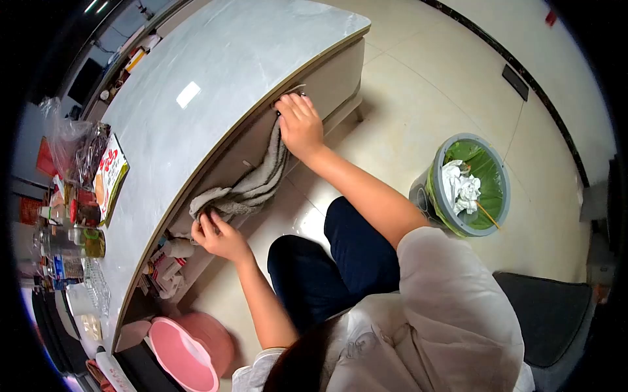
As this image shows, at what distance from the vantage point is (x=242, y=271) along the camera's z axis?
33.0cm

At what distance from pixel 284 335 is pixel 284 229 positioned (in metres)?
0.405

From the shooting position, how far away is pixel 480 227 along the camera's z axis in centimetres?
39.1

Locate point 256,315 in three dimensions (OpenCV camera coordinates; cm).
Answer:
(-11.1, 20.9, 32.4)

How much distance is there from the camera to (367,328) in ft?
0.704

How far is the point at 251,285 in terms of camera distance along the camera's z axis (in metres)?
0.332

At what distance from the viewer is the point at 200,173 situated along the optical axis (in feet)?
0.952

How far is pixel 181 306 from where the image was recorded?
0.652m

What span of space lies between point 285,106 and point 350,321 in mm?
349

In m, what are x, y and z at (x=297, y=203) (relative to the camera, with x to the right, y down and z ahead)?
(-0.064, -0.005, 0.710)

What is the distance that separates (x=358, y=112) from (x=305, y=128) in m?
0.515

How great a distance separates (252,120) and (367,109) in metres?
0.568

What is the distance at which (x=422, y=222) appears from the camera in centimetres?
28.2

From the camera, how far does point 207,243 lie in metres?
0.303

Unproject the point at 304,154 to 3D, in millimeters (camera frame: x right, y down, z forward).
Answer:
(-20, -89, 347)

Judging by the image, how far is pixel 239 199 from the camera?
387 mm
